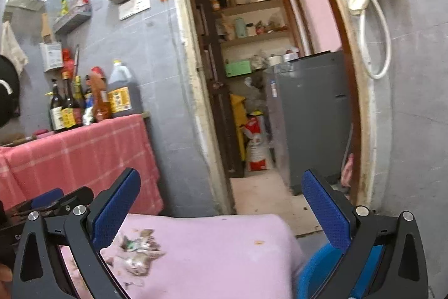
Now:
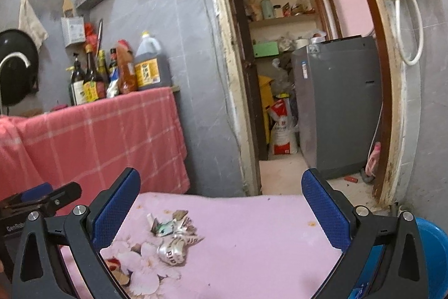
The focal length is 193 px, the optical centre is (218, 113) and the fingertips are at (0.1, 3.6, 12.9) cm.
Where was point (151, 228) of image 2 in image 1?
[121, 244]
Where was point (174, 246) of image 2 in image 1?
[138, 259]
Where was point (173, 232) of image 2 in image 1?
[139, 248]
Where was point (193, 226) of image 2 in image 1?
[156, 243]
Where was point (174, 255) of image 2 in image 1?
[137, 266]
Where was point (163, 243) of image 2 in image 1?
[129, 257]
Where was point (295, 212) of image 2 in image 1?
[246, 232]
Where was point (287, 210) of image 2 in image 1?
[239, 230]
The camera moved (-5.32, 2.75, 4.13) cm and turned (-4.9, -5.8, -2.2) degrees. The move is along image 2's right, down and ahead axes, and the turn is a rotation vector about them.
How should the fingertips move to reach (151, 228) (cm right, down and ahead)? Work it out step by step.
Same point in image 1: (121, 244)
Lens distortion: too large to triangulate
Depth by eye ≈ 28.2 cm
Right of the camera ≈ -12.0 cm
Down from the camera ≈ 20.4 cm
From the fingertips = (right, down, depth) - fingertips = (-12.0, 20.4, 28.2) - (0.1, 3.6, 12.9) = (-12.1, 16.8, 15.3) cm
Would the fingertips close on that exact spot? no
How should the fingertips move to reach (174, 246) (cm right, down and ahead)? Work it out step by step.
Same point in image 1: (138, 259)
Lens distortion: too large to triangulate
Depth by eye ≈ 21.2 cm
Right of the camera ≈ -6.0 cm
Down from the camera ≈ 18.1 cm
From the fingertips = (right, down, depth) - fingertips = (-6.0, 18.1, 21.2) - (0.1, 3.6, 12.9) = (-6.1, 14.5, 8.3) cm
Would the fingertips close on that exact spot? no
